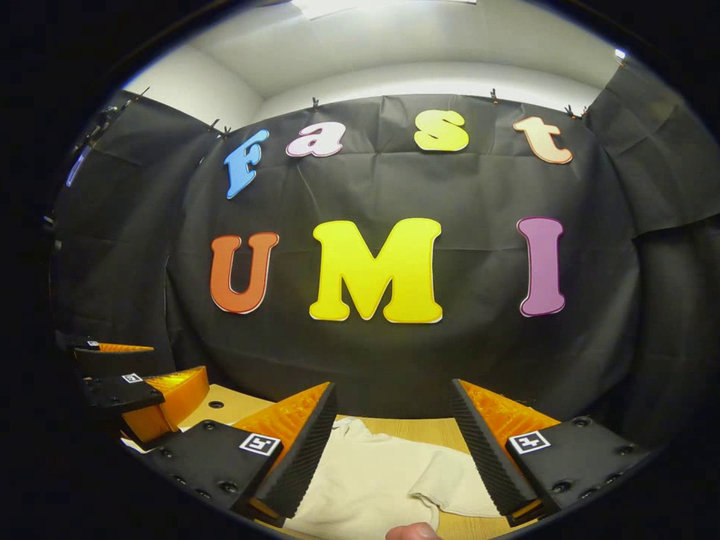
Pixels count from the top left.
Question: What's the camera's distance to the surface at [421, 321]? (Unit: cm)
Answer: Looks like 63.3 cm.

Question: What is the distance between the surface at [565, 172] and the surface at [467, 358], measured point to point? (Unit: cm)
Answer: Around 83.0 cm.

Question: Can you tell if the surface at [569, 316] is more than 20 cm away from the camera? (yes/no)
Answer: Yes.

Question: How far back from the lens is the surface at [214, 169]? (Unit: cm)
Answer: Estimated at 94.5 cm.

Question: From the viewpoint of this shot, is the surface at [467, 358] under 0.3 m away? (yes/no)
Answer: No.

